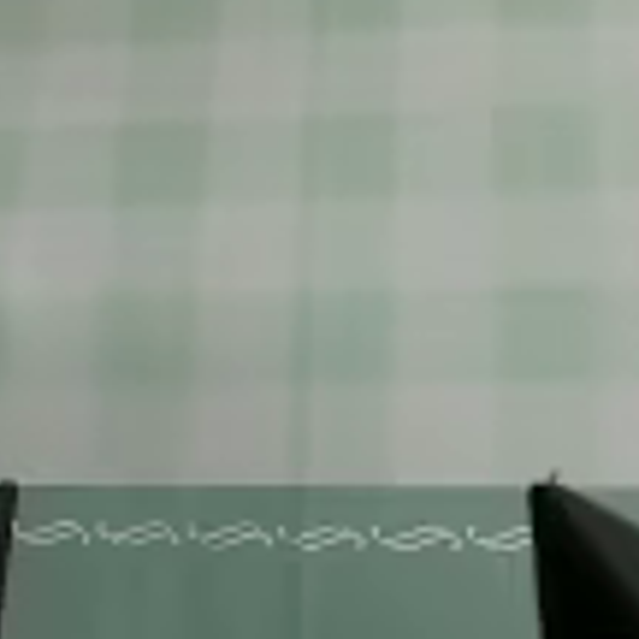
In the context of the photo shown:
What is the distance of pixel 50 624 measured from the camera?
0.516 meters

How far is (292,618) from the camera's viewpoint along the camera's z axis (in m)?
0.507

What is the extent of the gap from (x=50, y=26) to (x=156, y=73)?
57mm

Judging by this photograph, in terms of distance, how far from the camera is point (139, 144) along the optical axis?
0.575 meters

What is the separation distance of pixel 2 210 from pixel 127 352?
0.087m

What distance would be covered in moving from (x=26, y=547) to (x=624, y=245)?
26.1 centimetres

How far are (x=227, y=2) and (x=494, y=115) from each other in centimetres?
12.9

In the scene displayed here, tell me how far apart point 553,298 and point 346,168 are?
0.329 feet

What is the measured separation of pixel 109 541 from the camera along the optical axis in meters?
0.524

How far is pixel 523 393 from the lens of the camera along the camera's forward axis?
52.4 centimetres

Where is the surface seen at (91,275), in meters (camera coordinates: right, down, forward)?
(-0.095, -0.018, 0.560)

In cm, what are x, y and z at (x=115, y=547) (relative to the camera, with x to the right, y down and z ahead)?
(-7.9, 8.8, 52.3)

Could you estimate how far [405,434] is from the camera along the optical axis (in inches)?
20.65

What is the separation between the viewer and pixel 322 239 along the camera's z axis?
0.552 metres

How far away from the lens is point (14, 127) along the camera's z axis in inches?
23.04

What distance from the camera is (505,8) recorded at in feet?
1.872

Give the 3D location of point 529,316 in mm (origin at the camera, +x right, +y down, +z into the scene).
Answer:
(82, -1, 533)

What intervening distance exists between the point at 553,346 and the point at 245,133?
15.6cm
